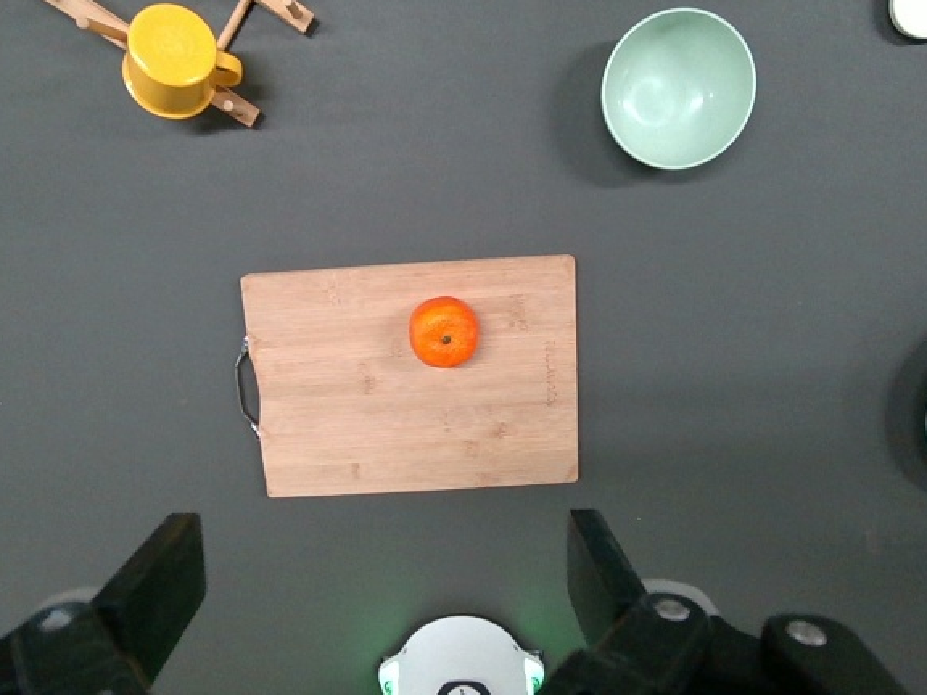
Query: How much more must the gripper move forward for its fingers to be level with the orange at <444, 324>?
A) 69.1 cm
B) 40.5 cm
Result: B
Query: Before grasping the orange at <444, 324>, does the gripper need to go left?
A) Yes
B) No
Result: B
